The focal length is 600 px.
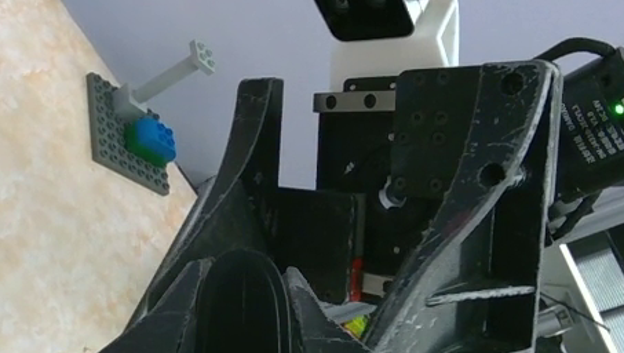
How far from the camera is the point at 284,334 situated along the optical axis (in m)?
0.10

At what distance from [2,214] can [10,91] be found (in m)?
0.14

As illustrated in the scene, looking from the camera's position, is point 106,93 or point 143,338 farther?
point 106,93

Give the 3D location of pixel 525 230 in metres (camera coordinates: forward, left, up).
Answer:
(0.210, -0.071, -0.019)

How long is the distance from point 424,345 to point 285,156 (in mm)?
708

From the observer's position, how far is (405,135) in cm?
24.2

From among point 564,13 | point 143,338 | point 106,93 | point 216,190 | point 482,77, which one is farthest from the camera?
point 564,13

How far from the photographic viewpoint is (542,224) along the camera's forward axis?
0.21 m

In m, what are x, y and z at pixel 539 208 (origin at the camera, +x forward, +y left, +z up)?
(0.207, -0.075, -0.011)

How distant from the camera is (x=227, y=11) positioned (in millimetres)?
796

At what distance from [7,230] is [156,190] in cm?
25.6

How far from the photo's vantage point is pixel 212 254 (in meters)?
0.24

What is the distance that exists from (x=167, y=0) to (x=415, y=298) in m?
0.71

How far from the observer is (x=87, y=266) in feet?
1.87

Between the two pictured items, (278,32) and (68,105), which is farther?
(278,32)

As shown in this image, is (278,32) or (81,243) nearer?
(81,243)

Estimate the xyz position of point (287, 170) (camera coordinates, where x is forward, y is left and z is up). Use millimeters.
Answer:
(895, 40, 9)

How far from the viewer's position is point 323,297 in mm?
265

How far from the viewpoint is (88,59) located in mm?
735

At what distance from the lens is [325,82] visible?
832 millimetres

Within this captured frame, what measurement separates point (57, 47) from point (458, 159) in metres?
0.60

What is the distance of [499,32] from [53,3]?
1.839 feet

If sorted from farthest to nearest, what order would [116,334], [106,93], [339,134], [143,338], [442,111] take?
[106,93]
[116,334]
[339,134]
[442,111]
[143,338]
